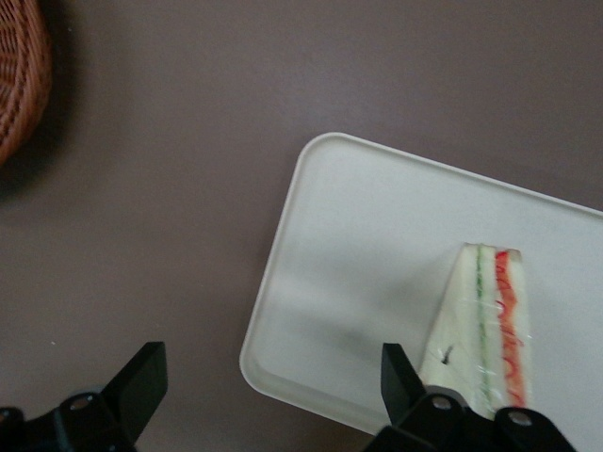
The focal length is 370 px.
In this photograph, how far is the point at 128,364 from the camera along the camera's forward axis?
0.13m

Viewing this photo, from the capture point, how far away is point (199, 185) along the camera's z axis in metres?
0.36

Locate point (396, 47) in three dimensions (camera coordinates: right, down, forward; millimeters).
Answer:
(79, -158, 313)

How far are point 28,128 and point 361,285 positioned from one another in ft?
1.09

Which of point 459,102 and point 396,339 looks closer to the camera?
point 459,102

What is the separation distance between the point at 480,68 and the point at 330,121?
0.13 metres

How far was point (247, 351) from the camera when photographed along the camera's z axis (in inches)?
14.50

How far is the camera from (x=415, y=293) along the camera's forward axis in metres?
0.34

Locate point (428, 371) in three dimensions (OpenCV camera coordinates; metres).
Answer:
(0.113, 0.128, 0.331)

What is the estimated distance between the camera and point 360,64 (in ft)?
1.05

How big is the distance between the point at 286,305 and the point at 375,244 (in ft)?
0.34

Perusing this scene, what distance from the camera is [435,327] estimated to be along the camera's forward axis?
336 mm

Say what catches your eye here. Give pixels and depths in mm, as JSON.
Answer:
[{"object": "tray", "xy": [367, 245], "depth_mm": 339}]

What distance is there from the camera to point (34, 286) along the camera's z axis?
40.2 cm

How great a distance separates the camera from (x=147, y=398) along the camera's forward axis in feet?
0.43

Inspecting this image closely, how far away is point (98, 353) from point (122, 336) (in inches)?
1.52

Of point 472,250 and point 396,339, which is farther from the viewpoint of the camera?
point 396,339

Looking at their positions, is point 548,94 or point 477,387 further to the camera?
point 548,94
